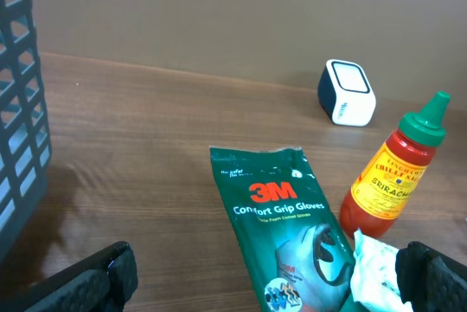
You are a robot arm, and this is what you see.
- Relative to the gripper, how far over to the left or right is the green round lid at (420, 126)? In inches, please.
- Right: 5.4 inches
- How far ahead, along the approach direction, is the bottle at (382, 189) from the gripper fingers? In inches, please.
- 6.9 inches
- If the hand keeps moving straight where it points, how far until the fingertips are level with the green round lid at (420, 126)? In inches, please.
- 6.7 inches
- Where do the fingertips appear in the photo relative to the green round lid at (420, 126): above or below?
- Below
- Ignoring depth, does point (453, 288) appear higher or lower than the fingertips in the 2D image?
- Lower
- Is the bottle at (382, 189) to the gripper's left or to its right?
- Right
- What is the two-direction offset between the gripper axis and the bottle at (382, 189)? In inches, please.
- Right: 4.6 inches and down: 3.4 inches
